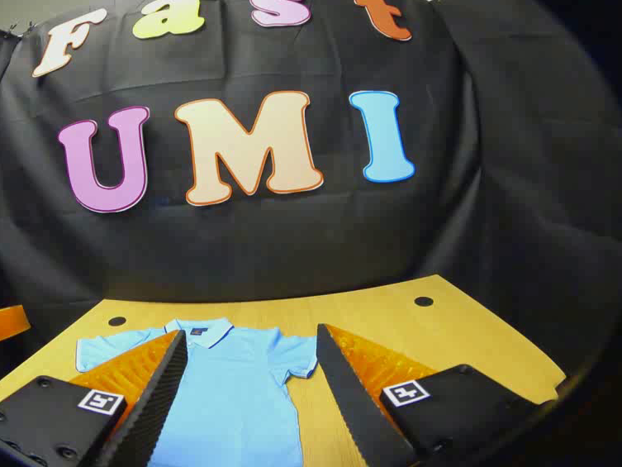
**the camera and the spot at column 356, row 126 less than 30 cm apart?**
no

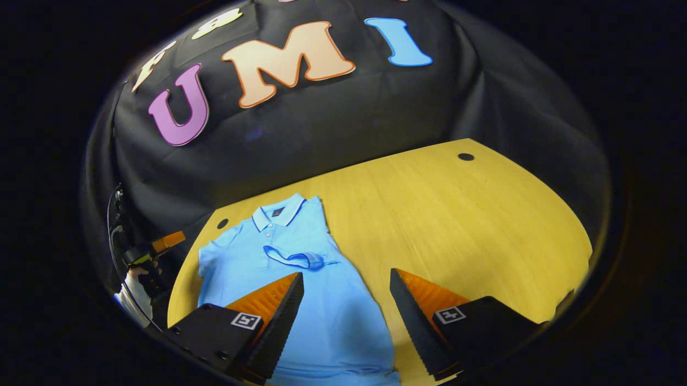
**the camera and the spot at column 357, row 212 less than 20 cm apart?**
no

